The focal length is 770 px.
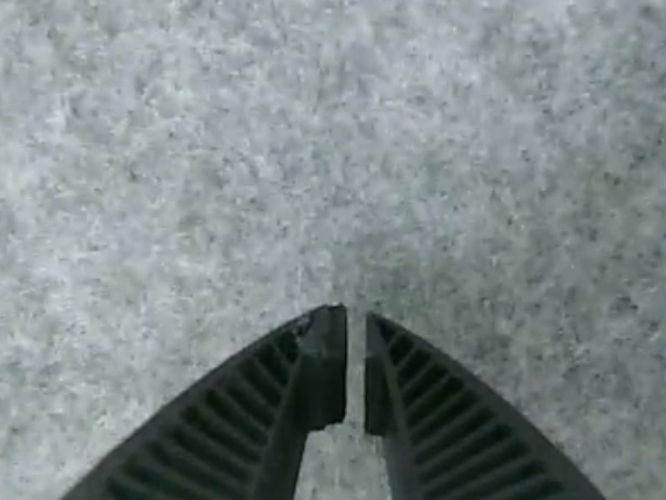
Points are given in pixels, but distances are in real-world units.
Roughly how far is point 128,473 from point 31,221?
2.63 inches

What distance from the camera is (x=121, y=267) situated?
0.143 m

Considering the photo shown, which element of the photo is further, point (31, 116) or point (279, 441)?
point (31, 116)

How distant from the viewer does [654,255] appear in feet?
0.436

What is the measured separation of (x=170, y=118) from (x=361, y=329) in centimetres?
5.2

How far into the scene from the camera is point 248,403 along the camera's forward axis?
0.362ft

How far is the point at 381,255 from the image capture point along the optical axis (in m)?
0.138

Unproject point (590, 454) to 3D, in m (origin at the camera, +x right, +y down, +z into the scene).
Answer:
(0.044, 0.035, 0.133)

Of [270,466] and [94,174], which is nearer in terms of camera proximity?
[270,466]

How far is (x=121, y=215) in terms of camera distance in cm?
14.3

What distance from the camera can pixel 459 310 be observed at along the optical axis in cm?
13.6

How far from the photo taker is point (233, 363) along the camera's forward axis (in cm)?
11.4

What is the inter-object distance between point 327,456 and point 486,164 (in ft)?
0.191

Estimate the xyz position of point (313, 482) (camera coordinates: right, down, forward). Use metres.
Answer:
(-0.003, 0.040, 0.137)

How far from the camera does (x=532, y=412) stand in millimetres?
134

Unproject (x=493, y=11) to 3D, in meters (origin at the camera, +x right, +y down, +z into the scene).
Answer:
(0.029, -0.044, 0.137)

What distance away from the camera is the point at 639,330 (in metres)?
0.133

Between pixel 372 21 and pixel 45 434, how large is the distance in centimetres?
9.5

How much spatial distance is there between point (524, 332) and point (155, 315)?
0.066 m

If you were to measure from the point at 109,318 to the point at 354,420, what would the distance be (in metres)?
0.047

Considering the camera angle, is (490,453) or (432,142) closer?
(490,453)
